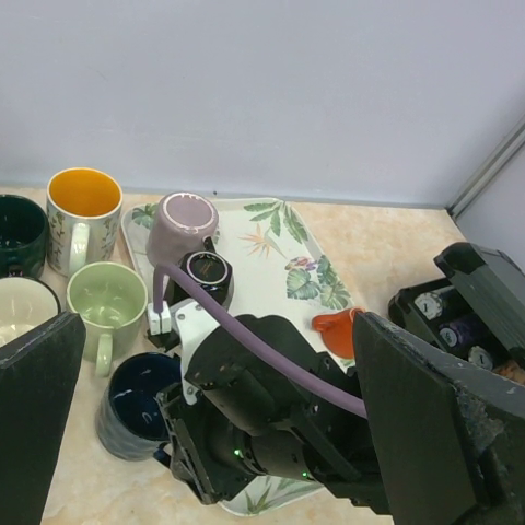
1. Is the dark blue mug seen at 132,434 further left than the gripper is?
yes
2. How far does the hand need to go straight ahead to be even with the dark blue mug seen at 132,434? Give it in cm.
8
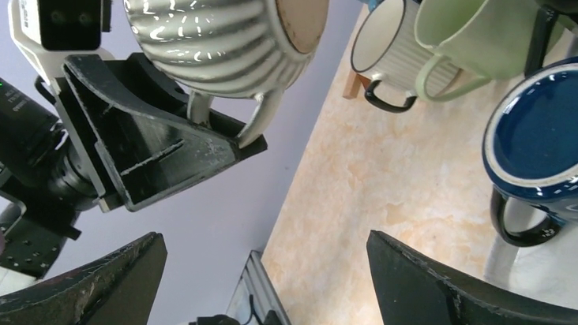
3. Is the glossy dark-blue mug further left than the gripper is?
no
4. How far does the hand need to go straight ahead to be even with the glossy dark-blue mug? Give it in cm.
6
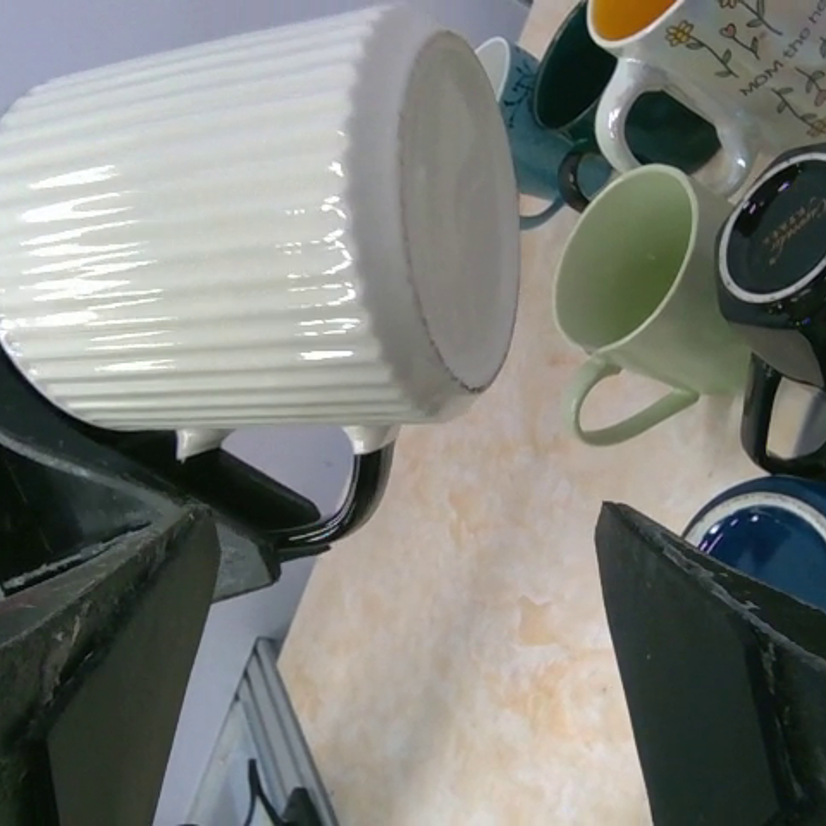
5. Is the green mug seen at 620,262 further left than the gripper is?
no
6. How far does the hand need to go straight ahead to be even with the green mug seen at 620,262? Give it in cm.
22
